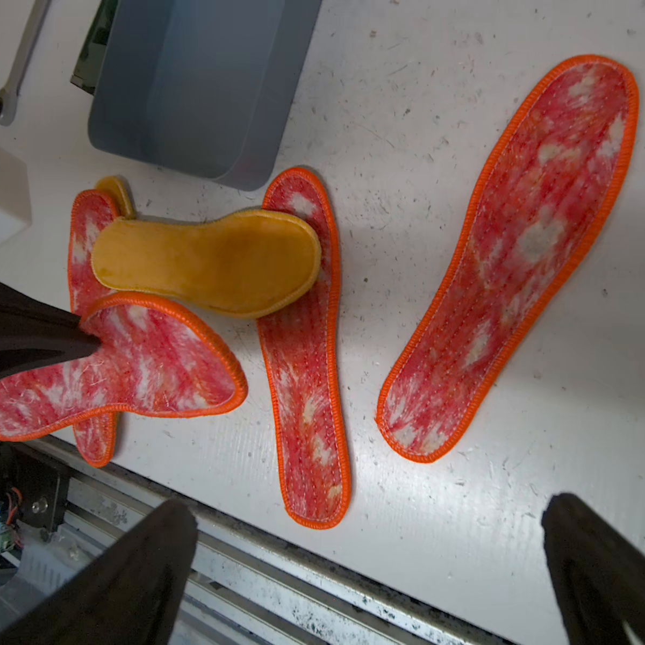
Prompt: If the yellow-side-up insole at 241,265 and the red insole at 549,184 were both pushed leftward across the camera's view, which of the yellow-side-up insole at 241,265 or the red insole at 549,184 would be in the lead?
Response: the yellow-side-up insole

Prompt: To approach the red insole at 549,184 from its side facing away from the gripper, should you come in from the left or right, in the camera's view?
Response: right

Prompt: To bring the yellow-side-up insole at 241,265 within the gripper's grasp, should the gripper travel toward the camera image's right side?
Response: no

